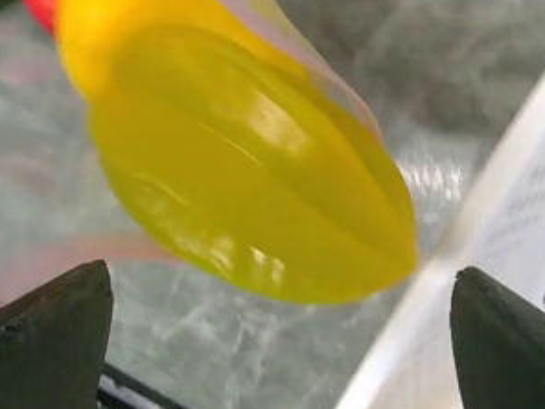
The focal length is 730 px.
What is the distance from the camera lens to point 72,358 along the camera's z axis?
0.127 m

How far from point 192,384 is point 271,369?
0.050 metres

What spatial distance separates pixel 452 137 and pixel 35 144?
0.222m

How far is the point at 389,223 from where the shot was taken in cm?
17.9

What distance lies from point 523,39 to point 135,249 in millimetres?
212

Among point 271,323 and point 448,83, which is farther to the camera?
point 271,323

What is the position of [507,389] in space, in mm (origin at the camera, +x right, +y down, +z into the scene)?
(34, 27, 105)

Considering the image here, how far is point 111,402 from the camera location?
40.6 cm

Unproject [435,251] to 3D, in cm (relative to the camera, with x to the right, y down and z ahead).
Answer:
(4.7, 1.3, 20.6)

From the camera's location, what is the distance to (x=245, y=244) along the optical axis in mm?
184

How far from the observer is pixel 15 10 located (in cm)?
37.0

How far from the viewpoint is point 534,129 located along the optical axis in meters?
0.184

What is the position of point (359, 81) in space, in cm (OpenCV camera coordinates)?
(3.6, -5.0, 29.4)

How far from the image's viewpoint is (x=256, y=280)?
18.9 centimetres

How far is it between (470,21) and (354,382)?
0.459 ft

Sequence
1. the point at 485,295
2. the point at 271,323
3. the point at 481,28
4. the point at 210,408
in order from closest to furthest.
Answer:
the point at 485,295
the point at 481,28
the point at 271,323
the point at 210,408

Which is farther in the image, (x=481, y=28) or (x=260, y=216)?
(x=481, y=28)

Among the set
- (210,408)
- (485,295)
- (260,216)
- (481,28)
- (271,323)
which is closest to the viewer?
(485,295)

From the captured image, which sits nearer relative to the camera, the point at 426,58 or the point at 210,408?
the point at 426,58

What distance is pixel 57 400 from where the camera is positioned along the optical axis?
12.0 cm

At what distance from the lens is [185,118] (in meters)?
0.181

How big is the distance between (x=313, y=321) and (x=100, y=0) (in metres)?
0.182

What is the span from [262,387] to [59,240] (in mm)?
136
